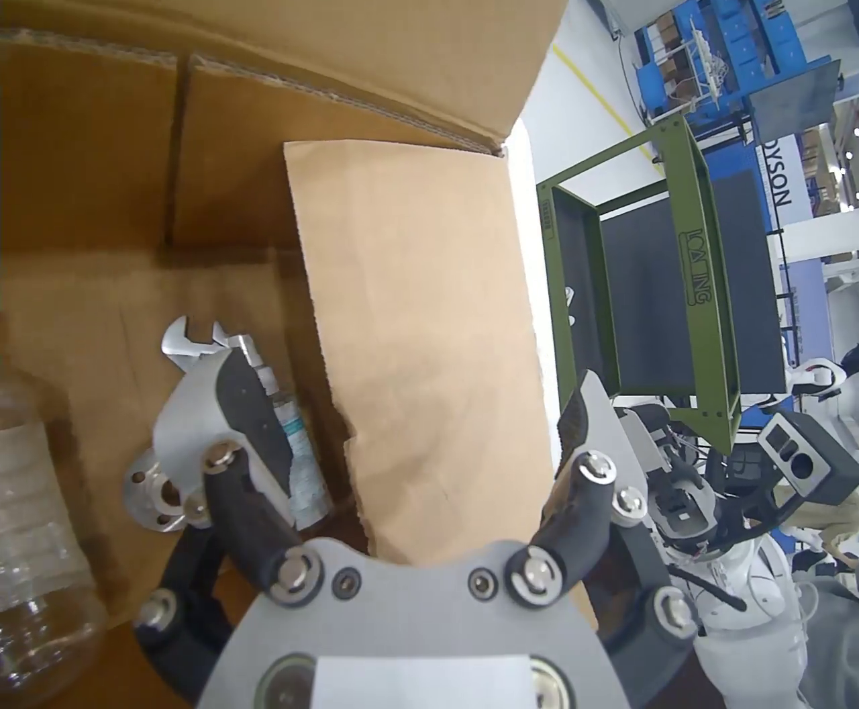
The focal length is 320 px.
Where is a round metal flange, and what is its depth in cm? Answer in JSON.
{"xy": [144, 493], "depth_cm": 17.8}
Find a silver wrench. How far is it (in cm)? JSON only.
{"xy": [176, 344], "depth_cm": 19.8}
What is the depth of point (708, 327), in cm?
64.7
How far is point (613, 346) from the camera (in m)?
1.120
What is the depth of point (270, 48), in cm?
9.7
